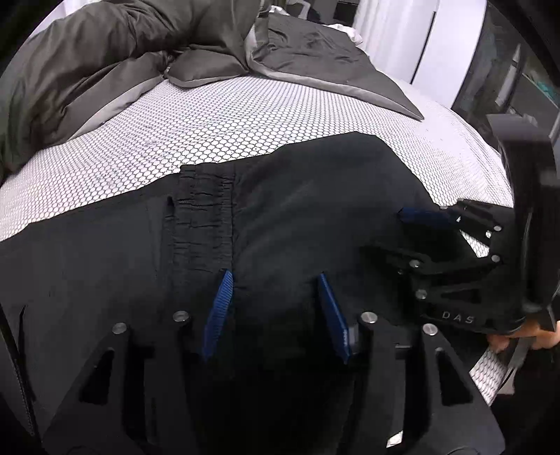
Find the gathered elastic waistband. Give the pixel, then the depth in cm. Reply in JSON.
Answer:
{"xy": [205, 224], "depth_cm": 15.6}

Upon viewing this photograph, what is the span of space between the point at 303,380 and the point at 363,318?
0.193ft

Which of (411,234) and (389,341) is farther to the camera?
(411,234)

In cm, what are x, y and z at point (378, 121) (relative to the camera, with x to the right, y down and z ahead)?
(22.5, -22.7, 38.8)

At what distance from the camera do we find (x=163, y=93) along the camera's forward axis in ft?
1.173

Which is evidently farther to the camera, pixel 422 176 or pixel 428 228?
pixel 422 176

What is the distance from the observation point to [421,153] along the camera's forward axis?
0.351 m

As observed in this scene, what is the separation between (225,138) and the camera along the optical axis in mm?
277

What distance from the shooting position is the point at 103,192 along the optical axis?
7.85 inches

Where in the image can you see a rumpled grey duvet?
[116,59]

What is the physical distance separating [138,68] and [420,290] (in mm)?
613

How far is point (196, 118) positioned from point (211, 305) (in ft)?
1.052

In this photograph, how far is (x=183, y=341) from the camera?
6.4 cm

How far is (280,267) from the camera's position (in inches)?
5.50

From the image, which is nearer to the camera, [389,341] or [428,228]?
[389,341]

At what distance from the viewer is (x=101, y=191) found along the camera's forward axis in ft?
0.654

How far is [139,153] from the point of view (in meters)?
0.244

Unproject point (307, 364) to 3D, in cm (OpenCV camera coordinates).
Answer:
(1.9, 7.9, 10.5)

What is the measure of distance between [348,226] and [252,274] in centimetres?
8.1
